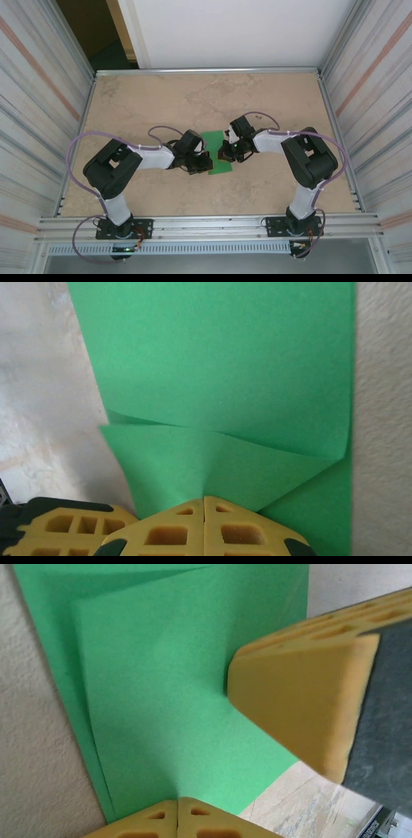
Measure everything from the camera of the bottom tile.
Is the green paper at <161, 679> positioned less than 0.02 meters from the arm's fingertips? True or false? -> False.
